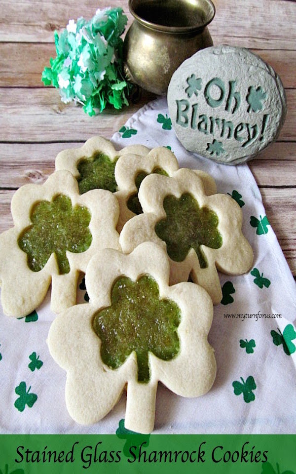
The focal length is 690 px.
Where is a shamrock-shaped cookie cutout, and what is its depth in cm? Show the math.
Pixel: (133, 338)
Opposite edges: (96, 421), (166, 255)
Size in the image = sqrt((166 - 96)^2 + (421 - 255)^2) = 180 px
Physical size: about 9.1 cm
Distance = focal length * physical size / size in the image = 690 * 9.1 / 180 = 34.9 cm
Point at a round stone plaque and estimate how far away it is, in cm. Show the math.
Pixel: (226, 103)
Opposite edges: (176, 71), (276, 138)
Size in the image = sqrt((276 - 176)^2 + (138 - 71)^2) = 120 px
Physical size: about 7.3 cm
Distance = focal length * physical size / size in the image = 690 * 7.3 / 120 = 42.0 cm
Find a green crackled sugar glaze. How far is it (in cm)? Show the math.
Pixel: (137, 325)
Opposite edges: (138, 379), (140, 277)
Size in the image = sqrt((140 - 138)^2 + (379 - 277)^2) = 102 px
Physical size: about 5.2 cm
Distance = focal length * physical size / size in the image = 690 * 5.2 / 102 = 35.2 cm
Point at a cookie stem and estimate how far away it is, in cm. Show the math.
Pixel: (140, 406)
Opposite edges: (139, 432), (141, 383)
Size in the image = sqrt((141 - 139)^2 + (432 - 383)^2) = 49 px
Physical size: about 2.4 cm
Distance = focal length * physical size / size in the image = 690 * 2.4 / 49 = 33.8 cm
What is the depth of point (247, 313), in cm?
38.0
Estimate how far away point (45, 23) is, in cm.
56.8
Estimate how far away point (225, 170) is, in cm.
45.1
